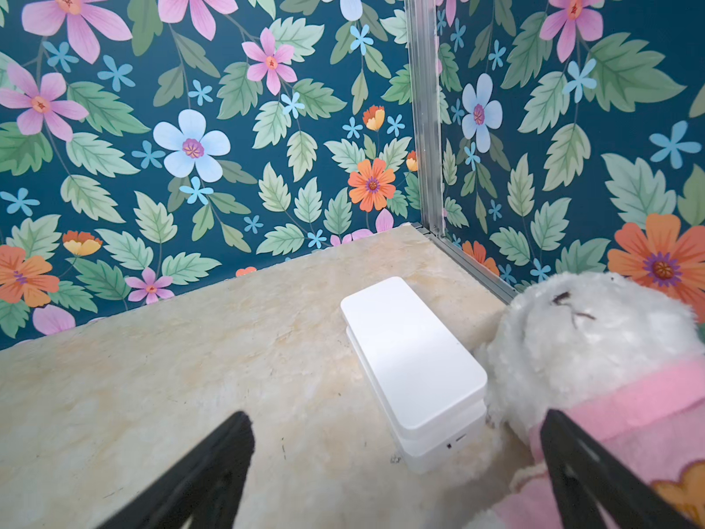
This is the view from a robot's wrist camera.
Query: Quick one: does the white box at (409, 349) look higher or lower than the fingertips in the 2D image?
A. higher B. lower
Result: A
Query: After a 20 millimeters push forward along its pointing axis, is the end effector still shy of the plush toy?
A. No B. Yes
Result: B
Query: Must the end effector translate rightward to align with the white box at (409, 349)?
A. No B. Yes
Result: B
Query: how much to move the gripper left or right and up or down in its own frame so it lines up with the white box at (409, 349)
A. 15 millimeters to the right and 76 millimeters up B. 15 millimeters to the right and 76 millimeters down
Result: B
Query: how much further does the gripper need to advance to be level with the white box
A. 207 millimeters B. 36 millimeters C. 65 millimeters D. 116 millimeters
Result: D
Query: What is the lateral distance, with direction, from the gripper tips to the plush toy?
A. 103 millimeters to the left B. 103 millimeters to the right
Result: B
